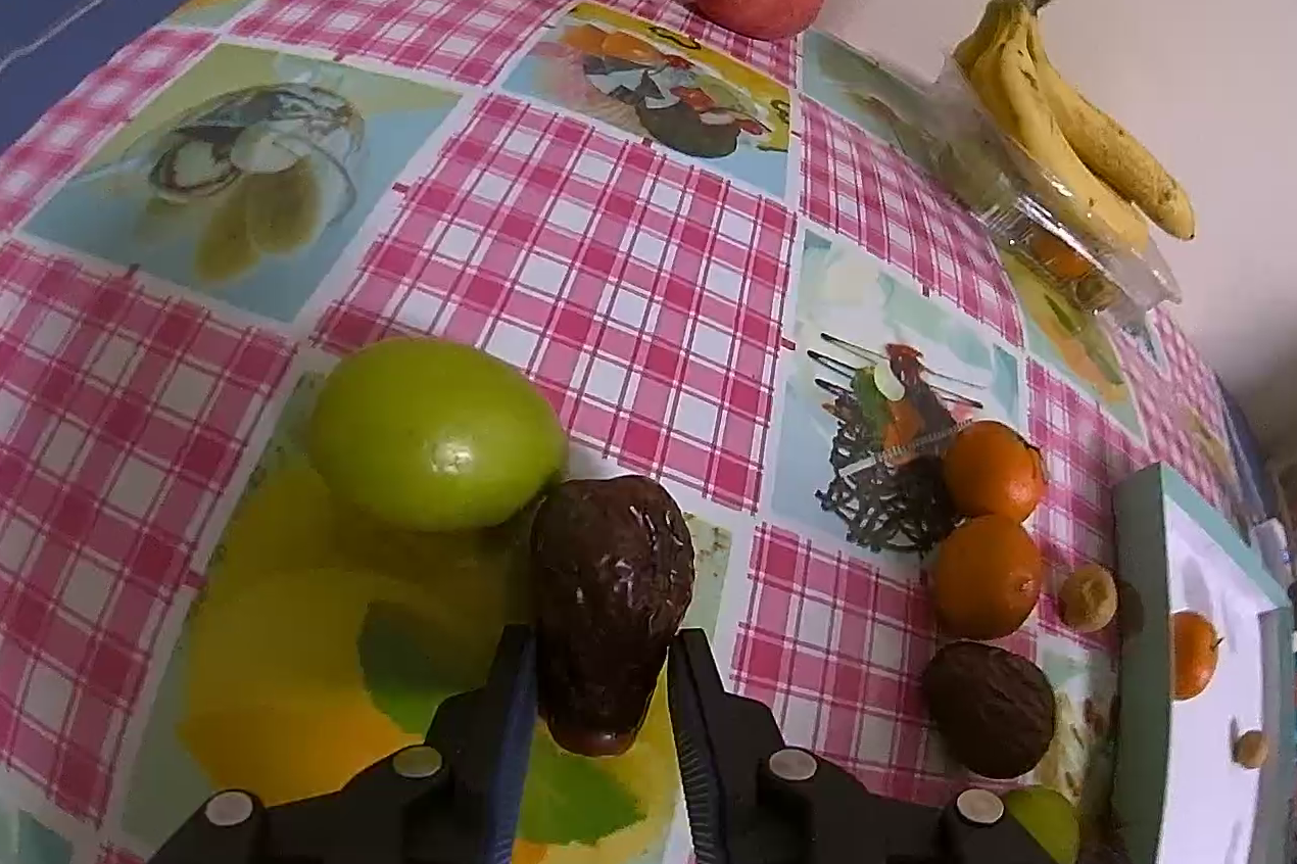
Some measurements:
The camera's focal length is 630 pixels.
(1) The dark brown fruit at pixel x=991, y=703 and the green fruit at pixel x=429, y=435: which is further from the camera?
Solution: the dark brown fruit
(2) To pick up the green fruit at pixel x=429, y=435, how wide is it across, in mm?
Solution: 36 mm
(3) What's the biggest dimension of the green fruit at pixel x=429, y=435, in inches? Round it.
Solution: 2 in
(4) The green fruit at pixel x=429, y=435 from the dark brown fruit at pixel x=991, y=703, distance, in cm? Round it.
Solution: 15 cm
